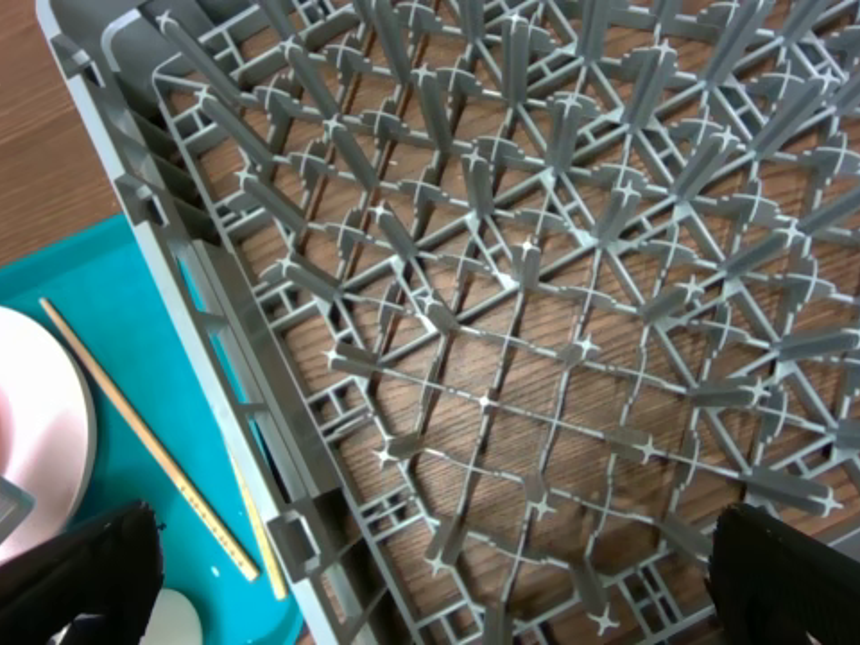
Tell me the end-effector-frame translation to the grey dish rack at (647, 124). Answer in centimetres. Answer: right: 12.6 cm / up: 3.4 cm / forward: 29.3 cm
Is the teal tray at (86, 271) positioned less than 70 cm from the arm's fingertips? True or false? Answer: true
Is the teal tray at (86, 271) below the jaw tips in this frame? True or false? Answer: false
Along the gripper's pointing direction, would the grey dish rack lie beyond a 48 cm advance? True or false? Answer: false
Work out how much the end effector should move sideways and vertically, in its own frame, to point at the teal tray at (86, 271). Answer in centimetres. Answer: left: 24.3 cm / down: 6.5 cm
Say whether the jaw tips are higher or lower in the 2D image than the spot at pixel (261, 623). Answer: higher
